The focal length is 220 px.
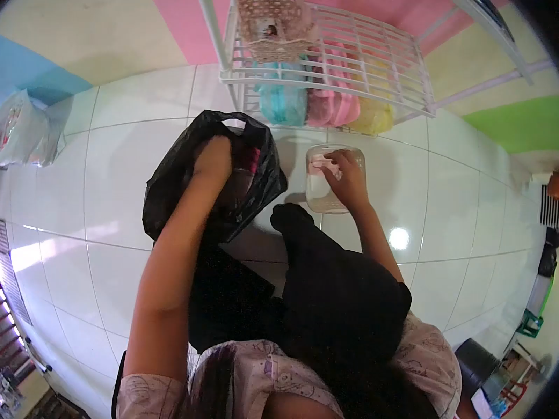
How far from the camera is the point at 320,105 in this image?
47.5 centimetres

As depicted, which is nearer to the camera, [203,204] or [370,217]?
[203,204]

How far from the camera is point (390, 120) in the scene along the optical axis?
447 mm

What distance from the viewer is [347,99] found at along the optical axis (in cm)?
40.8

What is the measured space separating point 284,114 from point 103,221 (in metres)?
0.665

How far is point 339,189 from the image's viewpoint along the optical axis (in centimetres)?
44.3

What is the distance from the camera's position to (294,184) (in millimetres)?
579

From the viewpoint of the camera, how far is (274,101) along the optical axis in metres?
0.415

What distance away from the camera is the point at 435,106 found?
30.9cm

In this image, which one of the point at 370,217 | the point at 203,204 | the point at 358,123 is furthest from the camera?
the point at 358,123

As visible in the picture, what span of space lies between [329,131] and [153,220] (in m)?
0.506

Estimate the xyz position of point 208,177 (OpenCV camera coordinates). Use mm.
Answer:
(-115, -52, 334)

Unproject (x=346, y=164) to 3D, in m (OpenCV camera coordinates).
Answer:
(0.140, -0.094, 0.424)

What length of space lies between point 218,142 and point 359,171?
0.286 metres

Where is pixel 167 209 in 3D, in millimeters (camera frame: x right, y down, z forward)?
(-172, -2, 301)

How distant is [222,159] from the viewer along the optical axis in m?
0.356

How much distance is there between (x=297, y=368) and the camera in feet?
0.490

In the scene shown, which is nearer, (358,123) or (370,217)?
(370,217)

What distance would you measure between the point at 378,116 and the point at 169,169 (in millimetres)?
453

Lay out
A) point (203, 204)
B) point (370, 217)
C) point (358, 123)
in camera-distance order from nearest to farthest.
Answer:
1. point (203, 204)
2. point (370, 217)
3. point (358, 123)

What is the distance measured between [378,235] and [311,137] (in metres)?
0.327

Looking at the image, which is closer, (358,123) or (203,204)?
(203,204)

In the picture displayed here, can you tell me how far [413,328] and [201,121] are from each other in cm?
41.6
